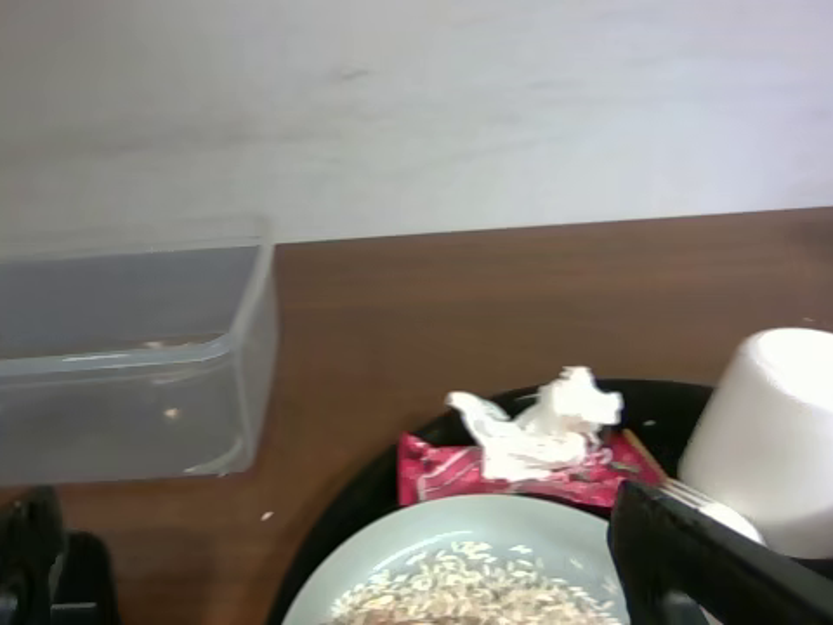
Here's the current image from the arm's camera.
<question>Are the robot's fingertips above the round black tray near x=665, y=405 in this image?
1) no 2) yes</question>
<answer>1</answer>
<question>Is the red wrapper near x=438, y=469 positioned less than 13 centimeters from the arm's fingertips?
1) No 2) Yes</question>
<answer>1</answer>
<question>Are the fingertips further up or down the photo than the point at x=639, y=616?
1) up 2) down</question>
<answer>1</answer>
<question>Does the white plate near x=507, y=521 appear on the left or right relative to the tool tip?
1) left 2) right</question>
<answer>2</answer>
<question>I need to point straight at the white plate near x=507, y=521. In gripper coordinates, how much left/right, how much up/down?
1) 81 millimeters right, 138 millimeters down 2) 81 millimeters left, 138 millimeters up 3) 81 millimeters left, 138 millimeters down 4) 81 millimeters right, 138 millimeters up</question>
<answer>1</answer>
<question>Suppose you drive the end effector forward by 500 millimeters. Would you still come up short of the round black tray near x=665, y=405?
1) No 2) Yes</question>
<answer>1</answer>
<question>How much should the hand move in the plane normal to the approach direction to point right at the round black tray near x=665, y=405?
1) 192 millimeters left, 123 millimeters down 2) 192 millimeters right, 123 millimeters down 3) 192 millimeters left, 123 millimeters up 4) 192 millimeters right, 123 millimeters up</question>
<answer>2</answer>
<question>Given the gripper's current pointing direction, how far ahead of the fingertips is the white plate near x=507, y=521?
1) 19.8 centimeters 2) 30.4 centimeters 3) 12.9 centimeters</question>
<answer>3</answer>
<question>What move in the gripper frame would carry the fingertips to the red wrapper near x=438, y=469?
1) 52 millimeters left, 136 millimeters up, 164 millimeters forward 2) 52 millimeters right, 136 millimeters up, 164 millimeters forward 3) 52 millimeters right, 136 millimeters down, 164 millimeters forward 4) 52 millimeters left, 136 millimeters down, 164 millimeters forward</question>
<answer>3</answer>
